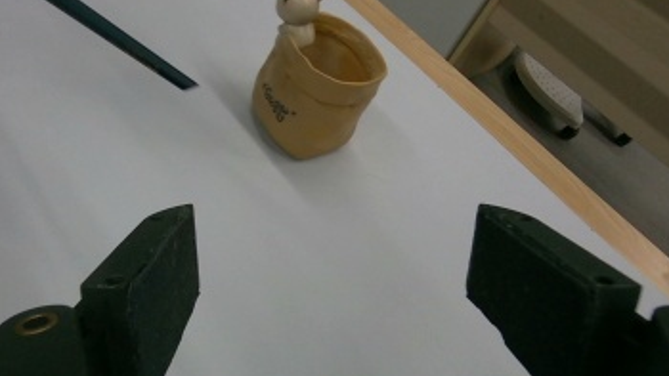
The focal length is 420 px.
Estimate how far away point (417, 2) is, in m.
1.443
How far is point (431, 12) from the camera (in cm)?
143.1
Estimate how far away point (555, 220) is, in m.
0.367
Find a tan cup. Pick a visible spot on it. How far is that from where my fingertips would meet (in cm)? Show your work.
Where the fingertips would meet: pixel (330, 229), depth ≈ 11.2 cm
Tan cup: pixel (320, 79), depth ≈ 25.5 cm
Ahead = object depth − fingertip depth = 25.5 − 11.2 = 14.3 cm
Right of the fingertips ≈ 0.5 cm
Down from the fingertips ≈ -8.4 cm
Straight-line distance = √(ahead² + right² + down²) = √(14.3² + 0.5² + (-8.4)²) = 16.6 cm
